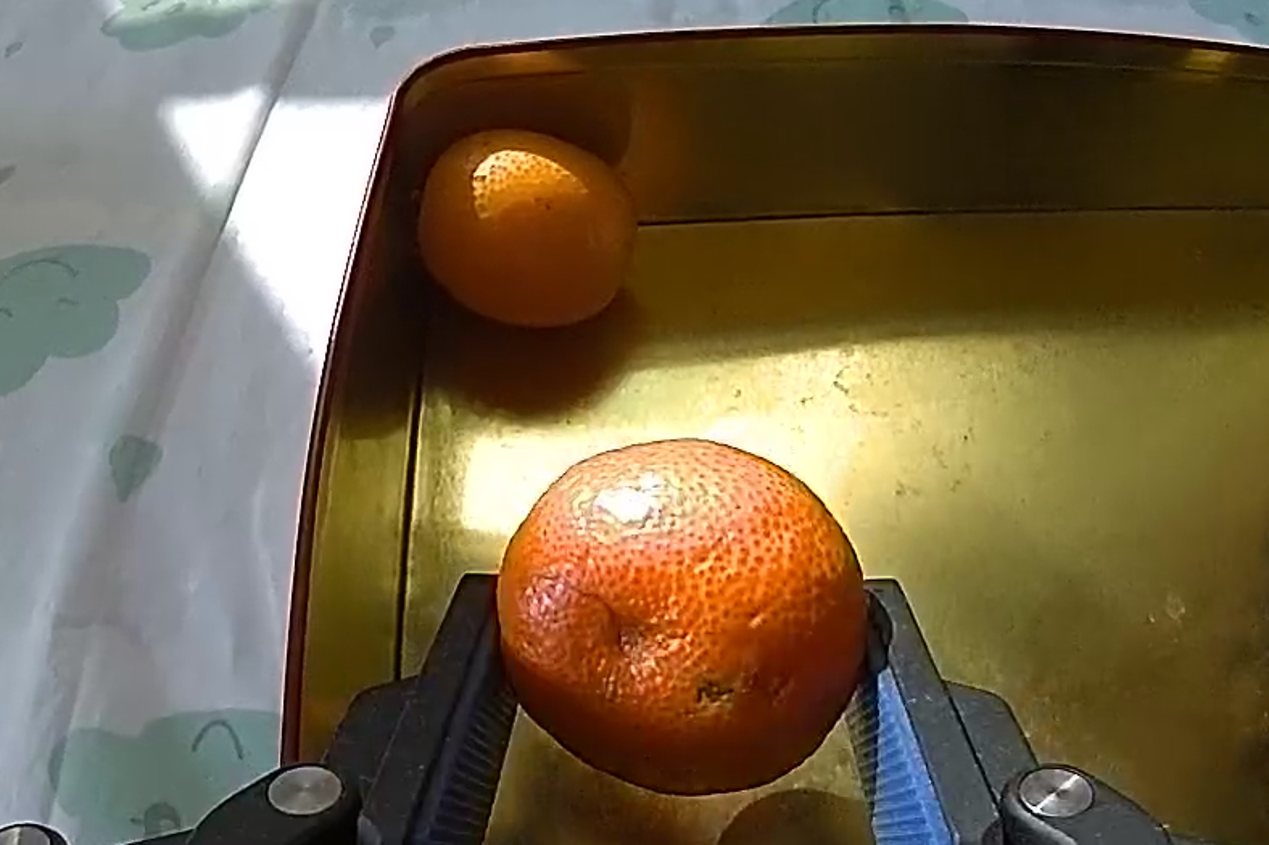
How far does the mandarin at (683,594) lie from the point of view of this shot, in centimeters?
10 centimeters
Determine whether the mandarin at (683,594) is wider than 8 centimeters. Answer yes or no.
No
